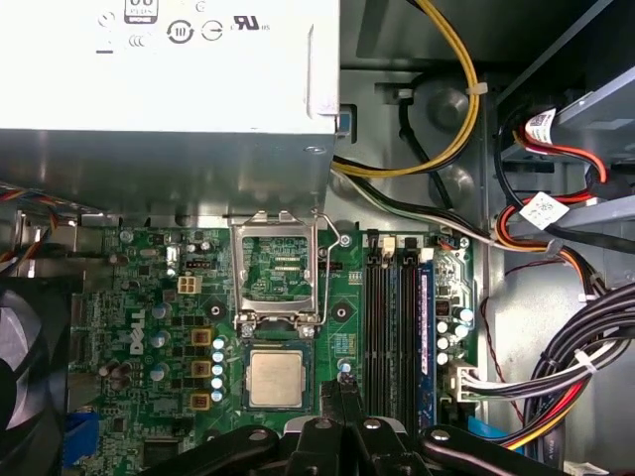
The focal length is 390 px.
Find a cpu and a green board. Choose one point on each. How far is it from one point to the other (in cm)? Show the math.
Cpu: pixel (277, 378), depth ≈ 22.7 cm
Green board: pixel (149, 297), depth ≈ 23.6 cm
Gap across the image ≈ 9.1 cm
Depth gap = 23.6 - 22.7 = 0.9 cm
Total distance = √(gap across the image² + depth gap²) = √(9.1² + 0.9²) = 9.1 cm
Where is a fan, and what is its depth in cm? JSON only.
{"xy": [30, 367], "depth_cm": 17.4}
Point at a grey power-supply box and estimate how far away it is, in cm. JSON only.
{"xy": [169, 88], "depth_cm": 10.0}
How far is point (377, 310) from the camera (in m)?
0.23
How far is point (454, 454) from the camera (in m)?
0.09
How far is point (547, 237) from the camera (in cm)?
21.7
